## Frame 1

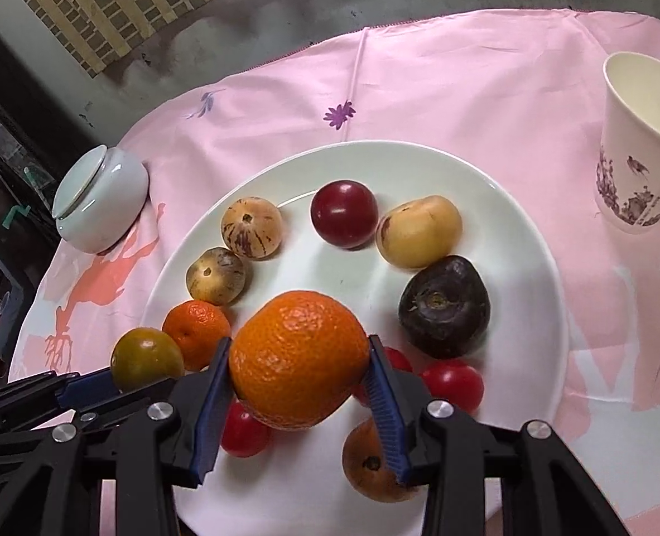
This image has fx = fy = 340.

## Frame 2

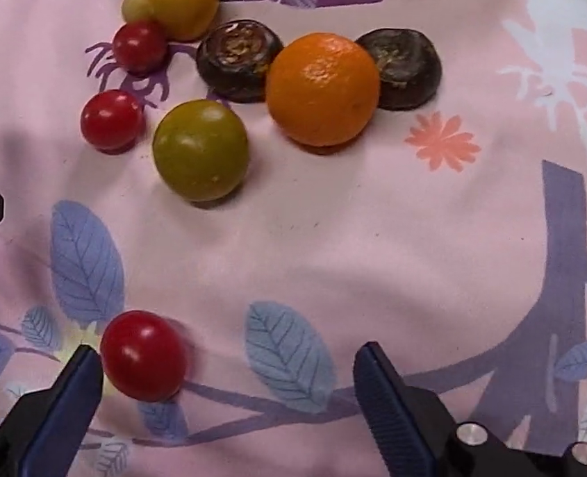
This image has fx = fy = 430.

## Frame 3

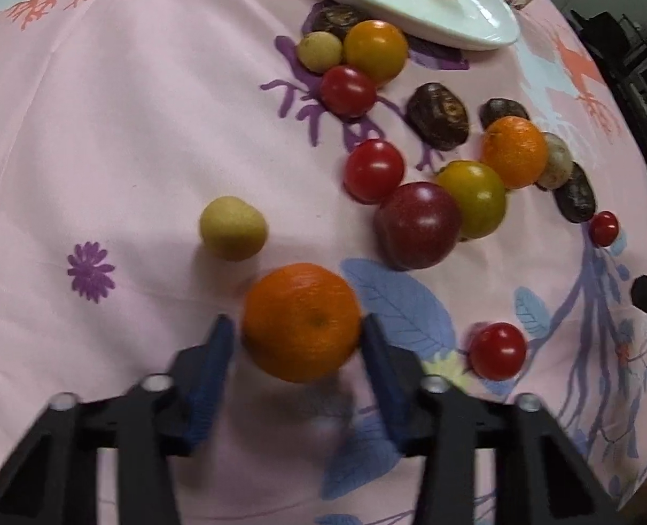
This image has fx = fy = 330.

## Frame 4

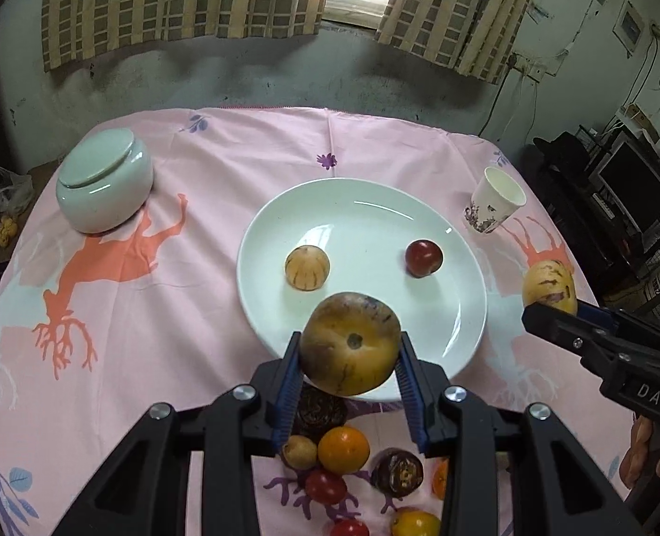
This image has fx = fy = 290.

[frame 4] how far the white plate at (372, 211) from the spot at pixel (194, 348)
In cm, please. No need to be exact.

About 25 cm.

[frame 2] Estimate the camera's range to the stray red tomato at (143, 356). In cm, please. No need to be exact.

It's roughly 13 cm from the lens.

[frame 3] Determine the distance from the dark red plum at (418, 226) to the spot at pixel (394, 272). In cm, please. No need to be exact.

It comes to 3 cm.

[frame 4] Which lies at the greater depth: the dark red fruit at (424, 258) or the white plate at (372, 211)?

It's the white plate.

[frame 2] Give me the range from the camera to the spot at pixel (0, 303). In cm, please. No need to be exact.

That's 16 cm.

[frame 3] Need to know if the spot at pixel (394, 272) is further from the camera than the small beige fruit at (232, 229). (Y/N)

Y

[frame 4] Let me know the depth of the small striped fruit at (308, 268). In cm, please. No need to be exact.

I'd estimate 26 cm.

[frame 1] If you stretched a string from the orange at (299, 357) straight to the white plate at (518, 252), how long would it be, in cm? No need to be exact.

That's roughly 12 cm.

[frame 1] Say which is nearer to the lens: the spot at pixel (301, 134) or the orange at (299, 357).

It's the orange at (299, 357).

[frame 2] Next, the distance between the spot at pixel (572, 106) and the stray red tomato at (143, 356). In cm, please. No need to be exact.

Just about 23 cm.

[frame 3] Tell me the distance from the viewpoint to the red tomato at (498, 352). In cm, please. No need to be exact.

That's 14 cm.

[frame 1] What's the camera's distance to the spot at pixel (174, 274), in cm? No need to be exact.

About 24 cm from the camera.

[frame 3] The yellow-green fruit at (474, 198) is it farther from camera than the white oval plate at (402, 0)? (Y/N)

N

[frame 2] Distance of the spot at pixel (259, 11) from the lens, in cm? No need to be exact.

22 cm from the camera.

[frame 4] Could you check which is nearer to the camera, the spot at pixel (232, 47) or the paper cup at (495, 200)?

The closer one is the paper cup at (495, 200).

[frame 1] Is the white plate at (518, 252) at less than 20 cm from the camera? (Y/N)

Y

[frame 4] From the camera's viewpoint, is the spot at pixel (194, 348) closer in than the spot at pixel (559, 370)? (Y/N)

Y

